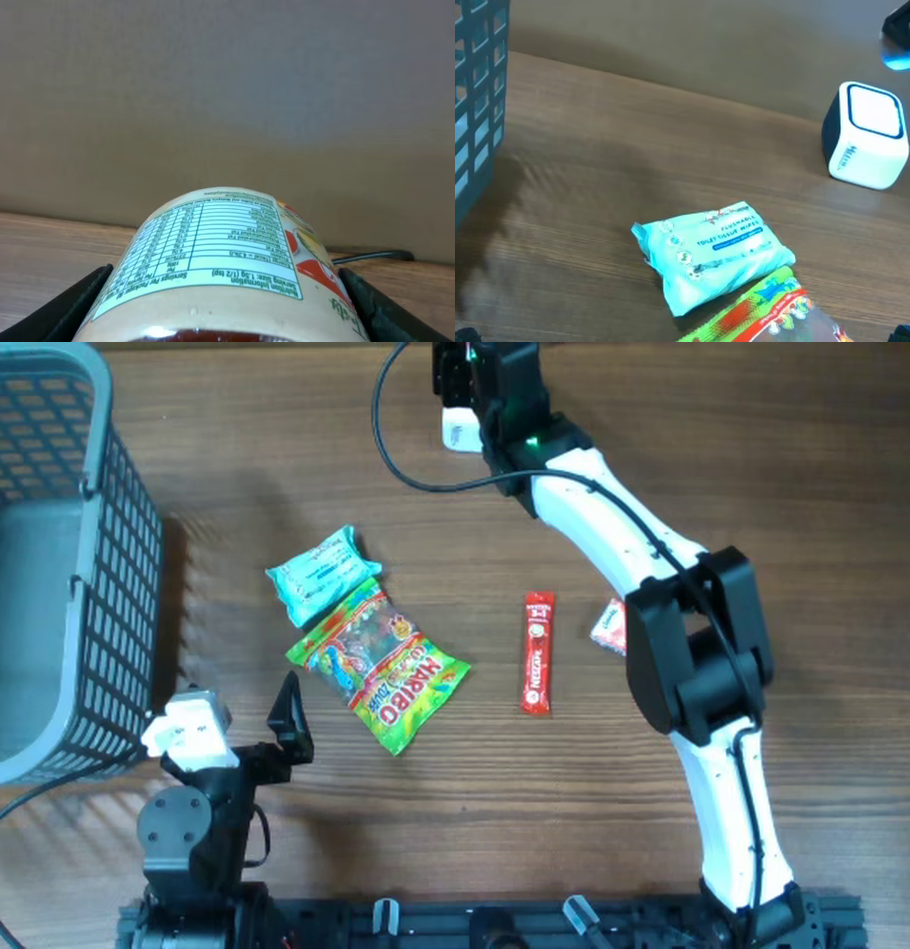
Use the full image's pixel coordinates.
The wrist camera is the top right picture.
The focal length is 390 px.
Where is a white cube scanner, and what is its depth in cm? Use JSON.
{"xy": [867, 137], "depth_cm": 46.5}
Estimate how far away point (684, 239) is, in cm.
30.6
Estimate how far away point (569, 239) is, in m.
0.32
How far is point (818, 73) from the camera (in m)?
0.58
